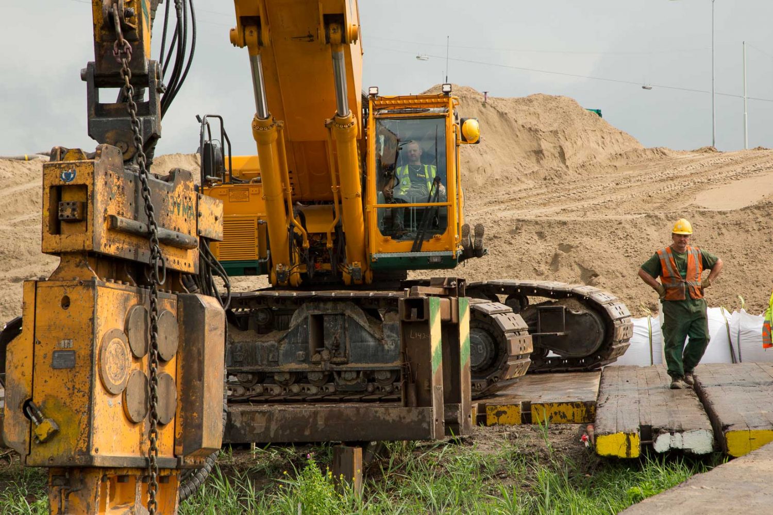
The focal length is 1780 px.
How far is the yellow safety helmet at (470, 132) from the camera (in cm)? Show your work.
Edge pixels: (470, 118), (470, 144)
True size ~ 27.0 cm
Apparent size = 144 - 118 = 26 px
Depth = focal length * true size / apparent size = 1780 * 27.0 / 26 = 1848.5 cm
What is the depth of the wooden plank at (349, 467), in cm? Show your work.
Edge pixels: (358, 446), (356, 495)
True size ~ 32.3 cm
Apparent size = sqrt((358 - 356)**2 + (495 - 446)**2) = 49 px
Depth = focal length * true size / apparent size = 1780 * 32.3 / 49 = 1173.3 cm
